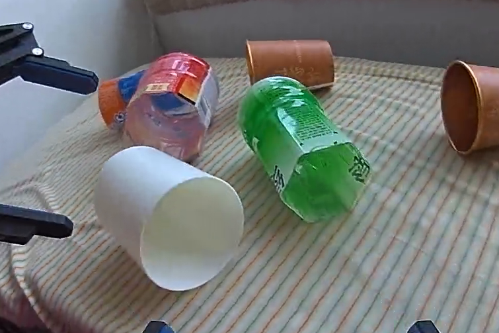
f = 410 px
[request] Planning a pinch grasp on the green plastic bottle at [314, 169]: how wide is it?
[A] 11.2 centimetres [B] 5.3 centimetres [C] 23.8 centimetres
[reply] B
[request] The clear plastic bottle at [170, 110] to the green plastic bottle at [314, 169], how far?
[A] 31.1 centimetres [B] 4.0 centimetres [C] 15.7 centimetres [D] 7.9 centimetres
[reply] C
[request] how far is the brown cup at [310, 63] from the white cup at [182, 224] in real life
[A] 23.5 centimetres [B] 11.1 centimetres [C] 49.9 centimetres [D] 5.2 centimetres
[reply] A
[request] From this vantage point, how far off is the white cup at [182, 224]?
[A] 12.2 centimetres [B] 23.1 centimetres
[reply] B
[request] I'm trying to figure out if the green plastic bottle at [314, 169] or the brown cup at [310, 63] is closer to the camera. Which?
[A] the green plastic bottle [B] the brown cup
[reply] A
